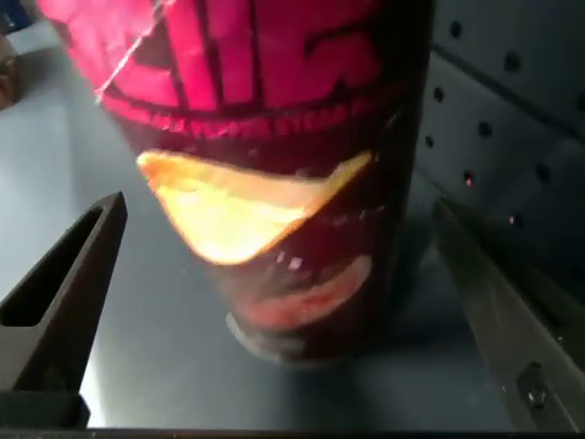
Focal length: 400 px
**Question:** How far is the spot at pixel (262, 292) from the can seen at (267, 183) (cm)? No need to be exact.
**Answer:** 4 cm

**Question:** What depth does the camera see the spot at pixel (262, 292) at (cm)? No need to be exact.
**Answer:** 10 cm

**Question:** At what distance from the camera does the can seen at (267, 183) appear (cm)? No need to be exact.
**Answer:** 7 cm

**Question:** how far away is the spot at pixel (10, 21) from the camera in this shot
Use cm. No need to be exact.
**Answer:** 36 cm

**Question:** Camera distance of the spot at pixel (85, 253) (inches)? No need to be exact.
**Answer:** 3 in

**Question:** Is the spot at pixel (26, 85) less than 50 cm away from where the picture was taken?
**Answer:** yes

